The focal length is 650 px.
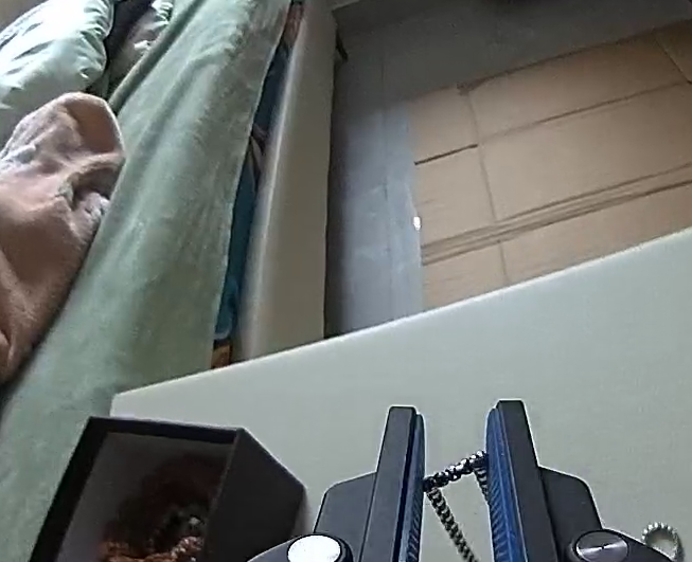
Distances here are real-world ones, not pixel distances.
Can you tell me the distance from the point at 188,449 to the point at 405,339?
0.127 meters

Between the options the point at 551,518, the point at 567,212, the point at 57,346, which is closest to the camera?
the point at 551,518

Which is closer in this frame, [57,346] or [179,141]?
[57,346]

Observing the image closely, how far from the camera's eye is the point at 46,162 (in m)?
0.623

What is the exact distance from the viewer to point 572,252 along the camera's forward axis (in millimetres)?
907

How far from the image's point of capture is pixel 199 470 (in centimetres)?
30.4

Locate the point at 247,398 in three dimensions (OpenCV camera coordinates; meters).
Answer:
(-0.057, 0.066, 0.365)

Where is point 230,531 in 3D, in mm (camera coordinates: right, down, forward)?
(-50, 103, 254)

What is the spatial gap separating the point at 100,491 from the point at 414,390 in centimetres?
17.3

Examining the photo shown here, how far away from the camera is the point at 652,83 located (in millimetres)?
1084

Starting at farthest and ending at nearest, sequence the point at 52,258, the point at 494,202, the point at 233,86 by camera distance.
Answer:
the point at 494,202 > the point at 233,86 > the point at 52,258

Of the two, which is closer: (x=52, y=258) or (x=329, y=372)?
(x=329, y=372)

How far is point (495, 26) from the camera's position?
4.767 feet

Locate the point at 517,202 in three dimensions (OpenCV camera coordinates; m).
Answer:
(0.276, -0.127, 1.027)

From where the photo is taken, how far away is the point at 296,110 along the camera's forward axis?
1.023 metres

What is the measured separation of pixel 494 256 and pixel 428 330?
2.166 ft

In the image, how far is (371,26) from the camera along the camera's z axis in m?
1.698

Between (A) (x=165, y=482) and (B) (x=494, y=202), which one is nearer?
(A) (x=165, y=482)

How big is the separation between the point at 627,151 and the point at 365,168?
1.675 ft

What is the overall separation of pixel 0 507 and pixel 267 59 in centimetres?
77.5

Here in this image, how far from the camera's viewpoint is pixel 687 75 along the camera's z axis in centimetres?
105.6

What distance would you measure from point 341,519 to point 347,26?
5.804ft

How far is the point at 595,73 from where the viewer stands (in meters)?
1.179
